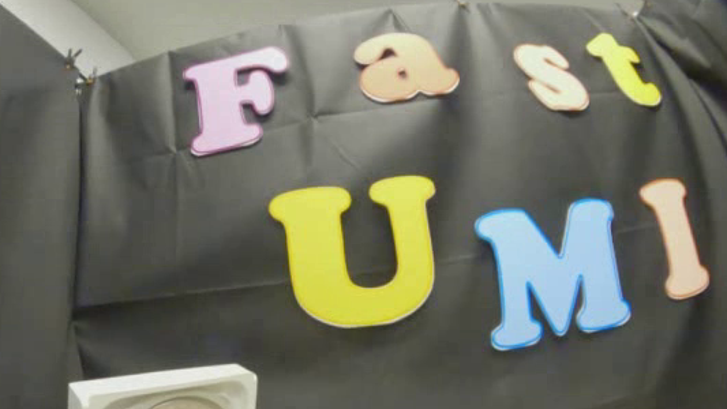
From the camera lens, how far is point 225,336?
0.837 meters

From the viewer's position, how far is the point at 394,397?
78.7 cm

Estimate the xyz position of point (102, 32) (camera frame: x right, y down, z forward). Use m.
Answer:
(-1.832, -1.667, 2.772)

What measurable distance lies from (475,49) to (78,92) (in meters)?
1.237

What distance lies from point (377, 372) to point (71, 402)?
2.012 ft

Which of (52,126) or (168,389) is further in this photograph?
(52,126)

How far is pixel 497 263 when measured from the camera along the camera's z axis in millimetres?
892

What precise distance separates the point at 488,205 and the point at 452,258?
15.9cm

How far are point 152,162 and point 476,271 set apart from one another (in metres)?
0.840

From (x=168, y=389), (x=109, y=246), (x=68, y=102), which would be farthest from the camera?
(x=68, y=102)

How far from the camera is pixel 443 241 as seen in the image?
915mm

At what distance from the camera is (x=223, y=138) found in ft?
3.448

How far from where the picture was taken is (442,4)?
1.224m

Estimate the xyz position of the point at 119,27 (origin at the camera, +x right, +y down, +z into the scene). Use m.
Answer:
(-1.681, -1.667, 2.776)

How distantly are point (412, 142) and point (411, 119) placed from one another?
0.237ft

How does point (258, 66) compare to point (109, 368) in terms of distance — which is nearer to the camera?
point (109, 368)

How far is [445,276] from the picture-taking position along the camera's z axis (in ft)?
2.908

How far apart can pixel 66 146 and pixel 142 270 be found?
0.522 meters

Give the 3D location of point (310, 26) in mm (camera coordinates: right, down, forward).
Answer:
(-104, -600, 1210)

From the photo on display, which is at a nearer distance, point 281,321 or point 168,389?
point 168,389

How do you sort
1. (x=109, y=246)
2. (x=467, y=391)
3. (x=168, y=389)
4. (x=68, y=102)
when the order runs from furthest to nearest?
(x=68, y=102), (x=109, y=246), (x=467, y=391), (x=168, y=389)

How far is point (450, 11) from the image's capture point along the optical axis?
47.48 inches

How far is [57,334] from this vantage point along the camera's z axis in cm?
76.9
